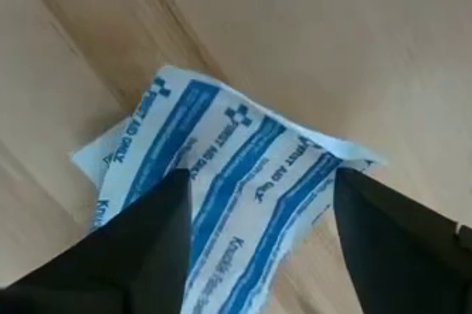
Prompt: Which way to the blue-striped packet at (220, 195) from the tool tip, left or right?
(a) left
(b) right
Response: (a)

